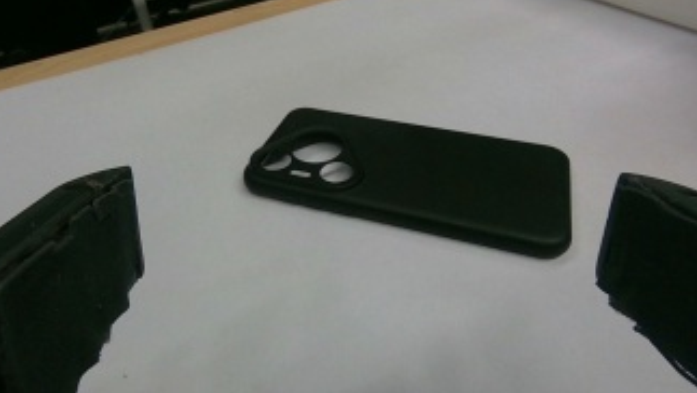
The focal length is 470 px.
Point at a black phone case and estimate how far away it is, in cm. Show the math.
Location: (460, 186)
Endpoints: (269, 141), (568, 207)
Size in the image = sqrt((568 - 269)**2 + (207 - 141)**2) = 306 px
True size ~ 15.8 cm
Distance from the camera = focal length * true size / size in the image = 470 * 15.8 / 306 = 24.3 cm
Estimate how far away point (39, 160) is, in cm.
28.8
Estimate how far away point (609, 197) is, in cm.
23.6
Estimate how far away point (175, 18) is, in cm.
206.9
